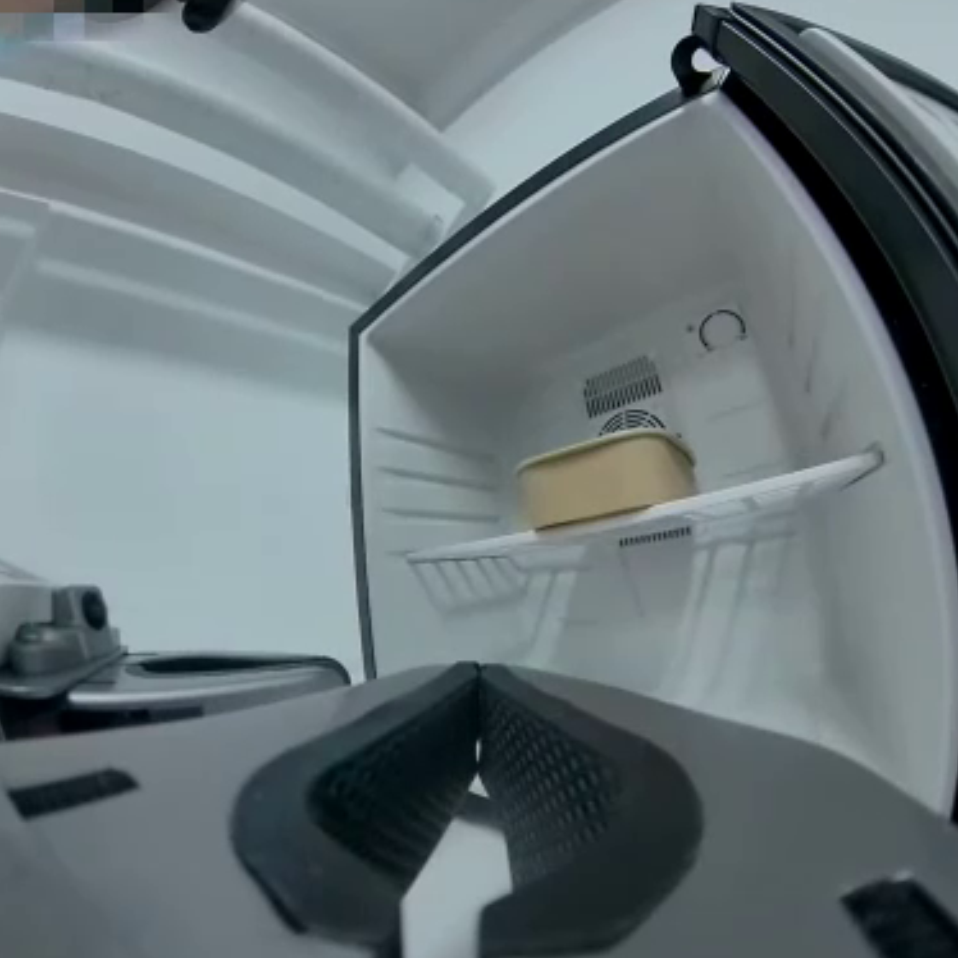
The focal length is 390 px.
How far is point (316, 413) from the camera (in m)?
0.940
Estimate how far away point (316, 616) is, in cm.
80.3
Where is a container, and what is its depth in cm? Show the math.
Pixel: (608, 480)
Edge pixels: (597, 439), (614, 516)
Apparent size = sqrt((614 - 597)**2 + (516 - 439)**2) = 79 px
Real size ~ 4.9 cm
Distance = focal length * real size / apparent size = 390 * 4.9 / 79 = 24.2 cm
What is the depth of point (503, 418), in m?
0.514
